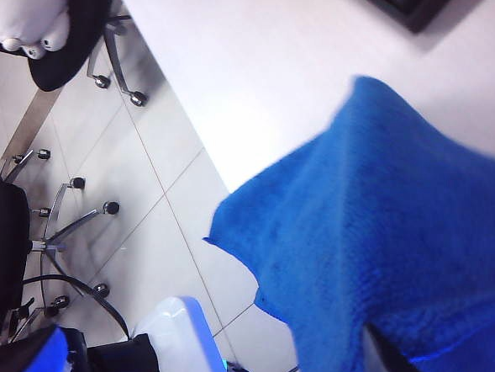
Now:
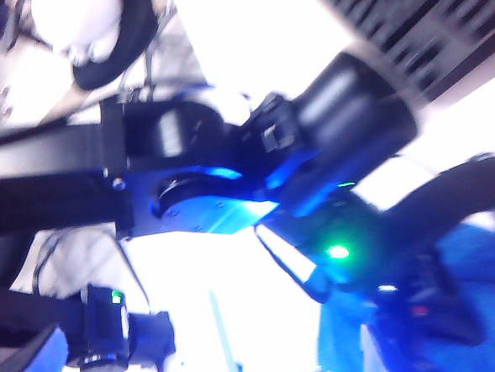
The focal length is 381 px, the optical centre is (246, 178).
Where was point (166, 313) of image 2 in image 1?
[145, 335]
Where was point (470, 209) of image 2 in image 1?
moved
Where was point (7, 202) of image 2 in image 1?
moved
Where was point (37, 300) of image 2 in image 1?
moved
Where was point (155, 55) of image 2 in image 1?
[119, 34]
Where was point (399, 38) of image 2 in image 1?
out of view
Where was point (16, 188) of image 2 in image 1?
moved
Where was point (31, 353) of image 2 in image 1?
on the gripper
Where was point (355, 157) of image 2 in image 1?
moved
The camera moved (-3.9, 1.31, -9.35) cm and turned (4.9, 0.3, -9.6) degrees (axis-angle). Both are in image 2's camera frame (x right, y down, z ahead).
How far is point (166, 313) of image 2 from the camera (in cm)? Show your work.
In image 1: (145, 335)
Lens distortion: small
Corrected for the turn = (145, 335) rotated by (-4.9, -0.3, 9.6) degrees = (110, 354)
Shift in x = 110 - 166 = -56 px
Pixels from centre = 110 - 246 = -136 px
Depth = (focal length * move right - pixels from centre * move ahead) / shift = (381 * (-3.9) - (-136) * (-9.35)) / (-56) = (-1485.9 - 1271.6) / (-56) = -2757.5 / (-56) = 49.2 cm
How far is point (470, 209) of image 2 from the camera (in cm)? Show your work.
In image 1: it moved, so can't triangulate
Depth ≈ 21.6 cm
